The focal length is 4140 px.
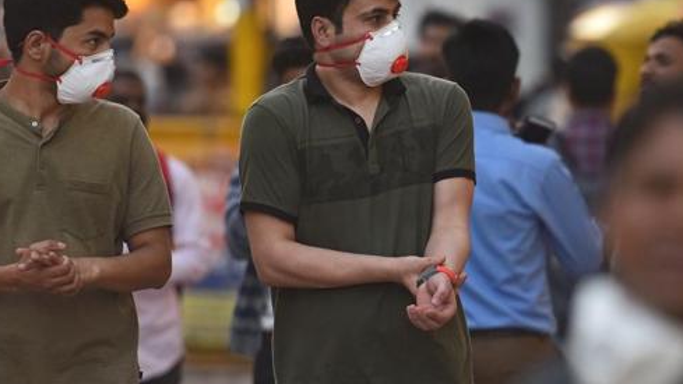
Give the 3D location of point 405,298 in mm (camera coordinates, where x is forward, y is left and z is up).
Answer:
(10194, -158, -261)

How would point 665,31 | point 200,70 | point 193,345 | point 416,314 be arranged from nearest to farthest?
point 416,314
point 665,31
point 193,345
point 200,70

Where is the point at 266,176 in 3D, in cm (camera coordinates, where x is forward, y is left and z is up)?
(1025, 19, 4)

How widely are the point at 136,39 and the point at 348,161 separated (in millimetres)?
50085

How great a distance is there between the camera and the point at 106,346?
10.4 metres

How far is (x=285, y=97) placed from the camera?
1041 centimetres

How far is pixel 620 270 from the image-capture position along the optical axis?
5429 millimetres

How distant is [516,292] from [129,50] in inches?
1857

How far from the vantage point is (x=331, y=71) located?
10.5 meters

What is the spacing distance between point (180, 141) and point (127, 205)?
55.9 ft

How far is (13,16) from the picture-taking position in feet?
34.9

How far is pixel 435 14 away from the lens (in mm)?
20654

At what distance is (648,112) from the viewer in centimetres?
534

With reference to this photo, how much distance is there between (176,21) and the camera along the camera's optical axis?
6177 centimetres

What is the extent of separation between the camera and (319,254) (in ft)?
32.9

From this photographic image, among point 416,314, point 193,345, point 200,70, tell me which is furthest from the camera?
point 200,70

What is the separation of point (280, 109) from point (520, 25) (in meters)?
56.5

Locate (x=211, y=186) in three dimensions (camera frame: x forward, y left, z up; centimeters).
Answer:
(2651, 83, 4)

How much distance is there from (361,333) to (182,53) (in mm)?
51202

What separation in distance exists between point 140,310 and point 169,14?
152 ft

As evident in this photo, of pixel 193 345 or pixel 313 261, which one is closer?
pixel 313 261

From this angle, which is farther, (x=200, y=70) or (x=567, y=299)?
(x=200, y=70)

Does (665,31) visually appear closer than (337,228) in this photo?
No
